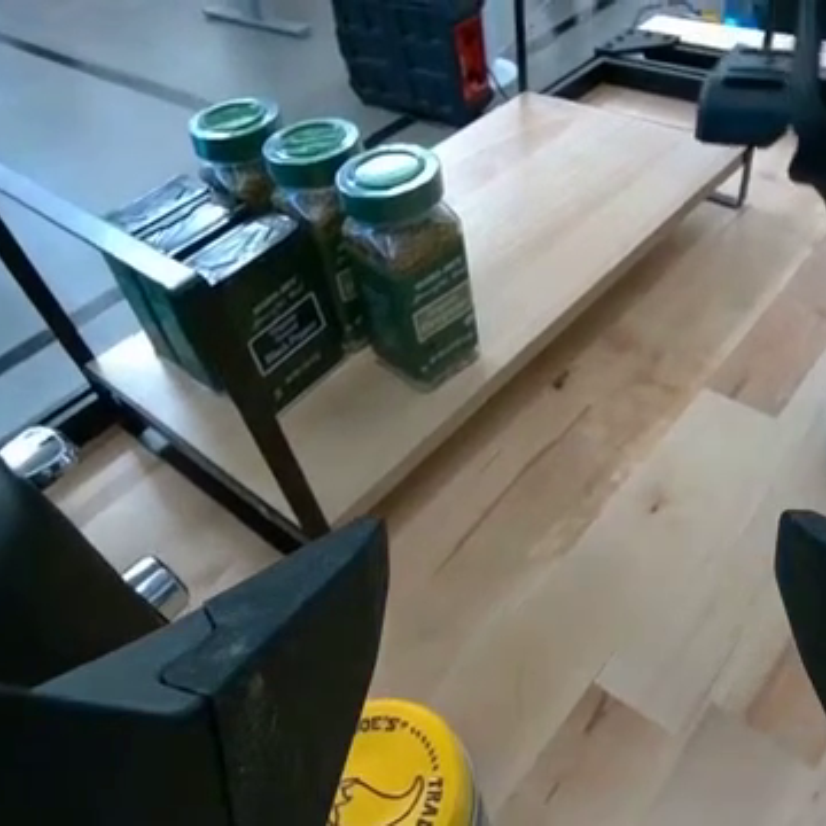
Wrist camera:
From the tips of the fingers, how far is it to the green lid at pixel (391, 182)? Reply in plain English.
The fingertips are 23.6 cm from the green lid at pixel (391, 182).

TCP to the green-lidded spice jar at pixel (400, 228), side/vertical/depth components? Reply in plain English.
The green-lidded spice jar at pixel (400, 228) is 5.6 cm to the left, 2.4 cm up and 22.7 cm forward.

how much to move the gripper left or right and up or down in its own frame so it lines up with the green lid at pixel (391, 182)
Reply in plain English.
Aligning the claw with the green lid at pixel (391, 182) in the end effector's frame takes 5.8 cm to the left and 4.3 cm up.

